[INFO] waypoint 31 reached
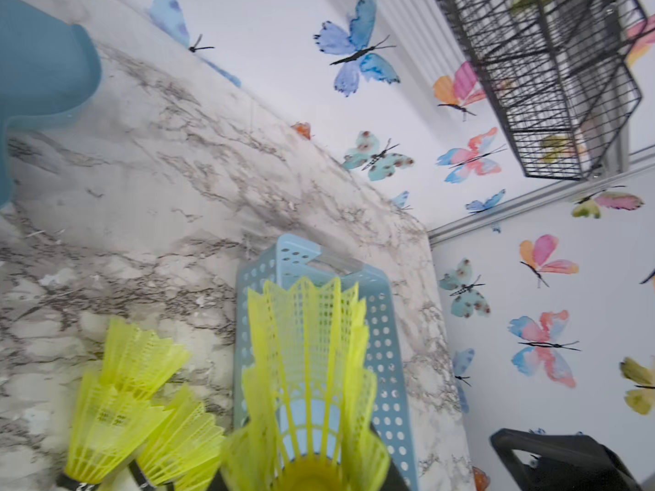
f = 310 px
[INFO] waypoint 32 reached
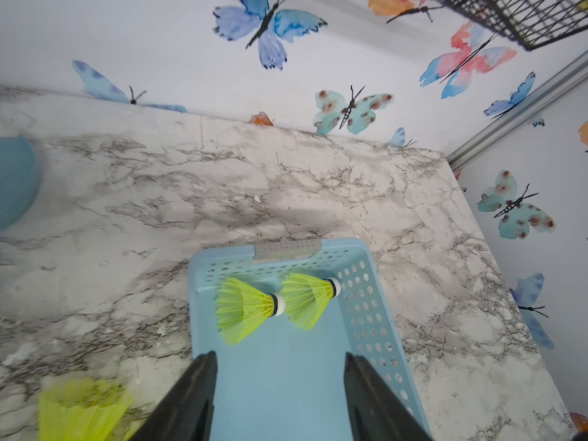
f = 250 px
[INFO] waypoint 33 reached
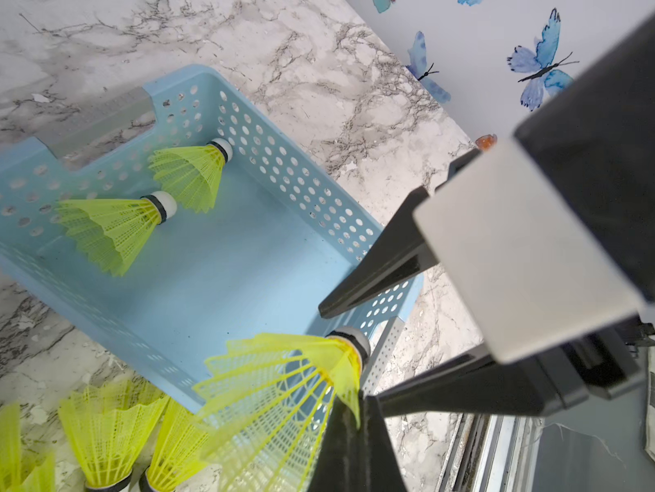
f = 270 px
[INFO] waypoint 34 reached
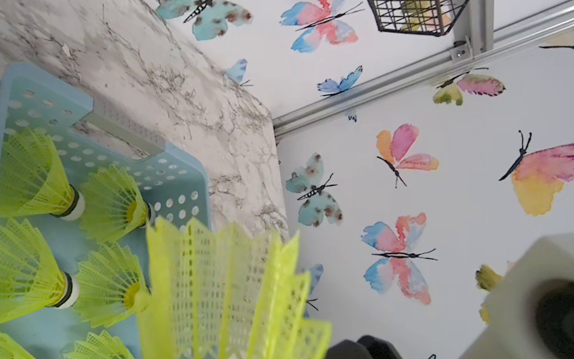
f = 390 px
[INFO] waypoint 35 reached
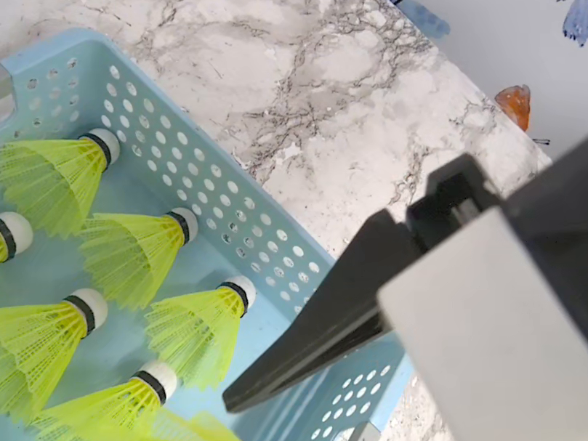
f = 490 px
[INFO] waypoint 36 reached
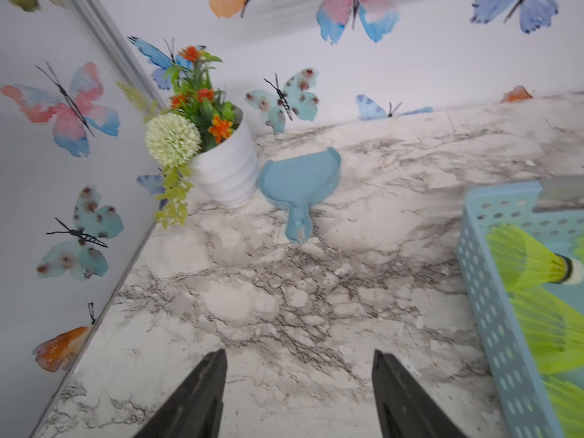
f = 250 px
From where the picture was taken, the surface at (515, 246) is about 0.23 m away.
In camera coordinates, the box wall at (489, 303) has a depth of 0.20 m.
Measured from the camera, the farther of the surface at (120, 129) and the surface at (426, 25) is the surface at (120, 129).
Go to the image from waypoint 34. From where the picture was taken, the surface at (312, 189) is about 0.85 m away.
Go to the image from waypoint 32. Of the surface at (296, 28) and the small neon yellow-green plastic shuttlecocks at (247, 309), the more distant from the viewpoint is the surface at (296, 28).
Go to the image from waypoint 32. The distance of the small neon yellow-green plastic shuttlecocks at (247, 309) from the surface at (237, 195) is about 0.17 m.
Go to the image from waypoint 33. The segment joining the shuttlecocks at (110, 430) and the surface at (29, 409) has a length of 0.08 m.
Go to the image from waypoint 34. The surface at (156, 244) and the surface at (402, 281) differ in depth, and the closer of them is the surface at (156, 244).
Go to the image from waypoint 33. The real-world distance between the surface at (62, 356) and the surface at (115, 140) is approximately 0.20 m.
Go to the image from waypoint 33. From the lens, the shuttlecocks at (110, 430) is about 0.19 m away.
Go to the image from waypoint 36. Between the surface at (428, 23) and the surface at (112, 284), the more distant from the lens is the surface at (112, 284).
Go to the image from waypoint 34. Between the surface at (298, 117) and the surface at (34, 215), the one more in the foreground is the surface at (34, 215).
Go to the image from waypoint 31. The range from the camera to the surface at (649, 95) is 0.55 m.
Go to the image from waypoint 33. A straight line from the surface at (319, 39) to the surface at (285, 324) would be 0.45 m long.
